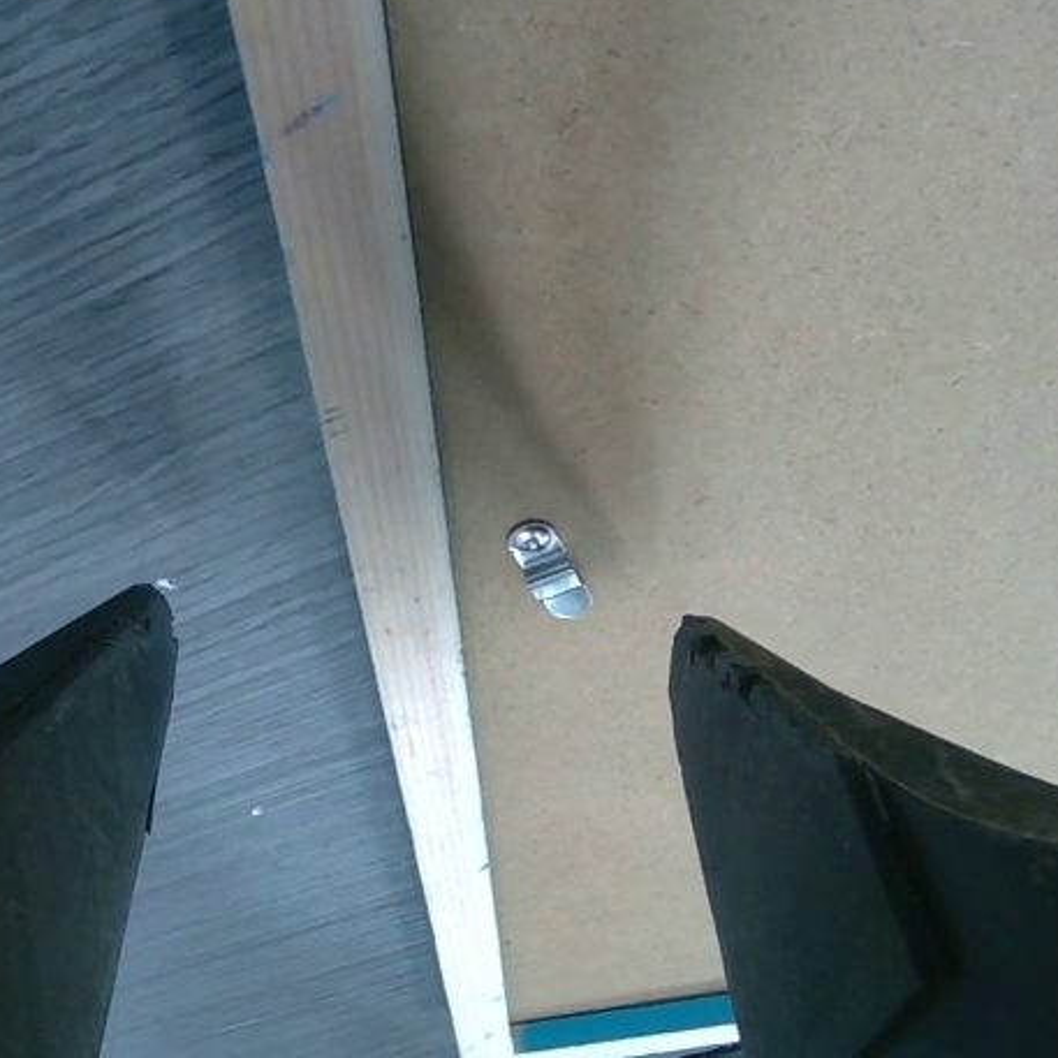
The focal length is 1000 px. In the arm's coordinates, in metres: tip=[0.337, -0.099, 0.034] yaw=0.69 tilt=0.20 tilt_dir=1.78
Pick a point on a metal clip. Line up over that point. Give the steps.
Metal clip: at (535, 547)
Where the gripper would land: (416, 571)
Gap right in the picture ≈ 0.020 m
Gap up in the picture ≈ -0.004 m
Picture right, in the arm's axes = (cos(yaw), sin(yaw)) = (cos(0.69), sin(0.69)) = (0.771, 0.637)
Picture up, in the arm's axes = (-sin(yaw), cos(yaw)) = (-0.637, 0.771)
Move = gap right × picture right + gap up × picture up = 0.020 × (0.771, 0.637) + (-0.004) × (-0.637, 0.771) = (0.018, 0.010) m
Goal = tip + move = (0.337, -0.099) + (0.018, 0.010) = (0.355, -0.089) m
Length of the move = √(0.018² + 0.010²) = 0.021 m
Lined up to begin with (within 0.02 m)? 0.021 ≥ 0.02, so no
